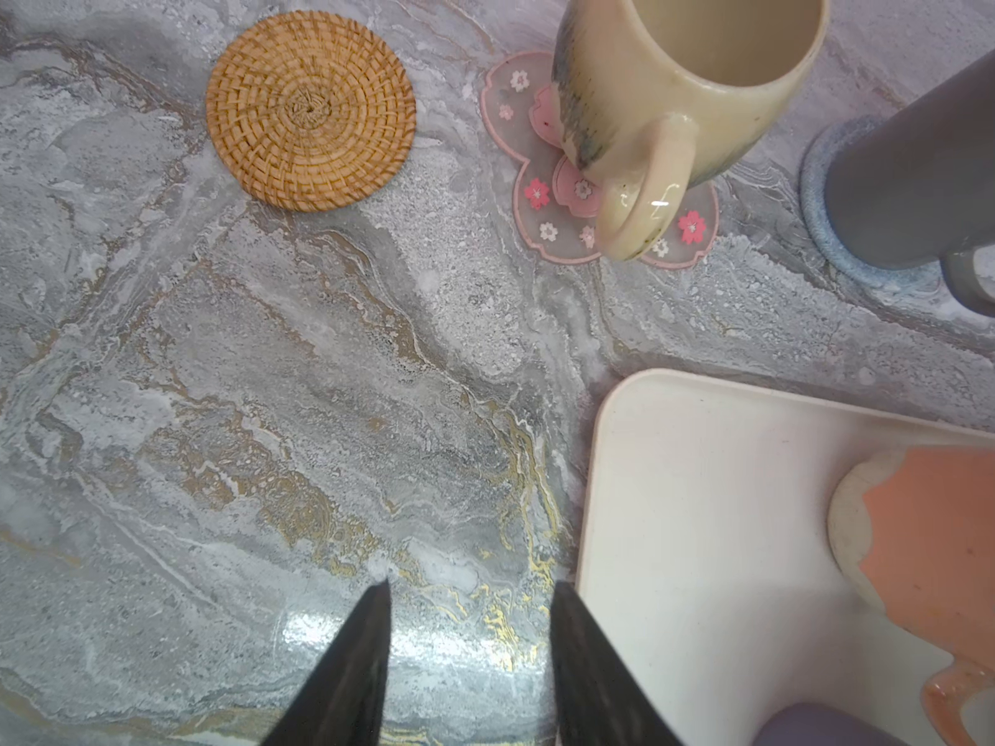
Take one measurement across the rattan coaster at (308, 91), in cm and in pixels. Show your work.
Physical span ≈ 10.7 cm
Opposite edges: (230, 170), (391, 50)
Span in the image = sqrt((391 - 230)^2 + (170 - 50)^2) = 201 px
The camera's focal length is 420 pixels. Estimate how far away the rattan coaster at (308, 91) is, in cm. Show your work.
Distance = focal length * physical span / span in the image = 420 * 10.7 / 201 = 22.4 cm
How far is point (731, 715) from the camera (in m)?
0.213
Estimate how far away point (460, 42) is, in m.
0.243
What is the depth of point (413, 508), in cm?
21.2
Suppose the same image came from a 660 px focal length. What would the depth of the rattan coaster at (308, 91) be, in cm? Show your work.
Distance = focal length * physical span / span in the image = 660 * 10.7 / 201 = 35.1 cm
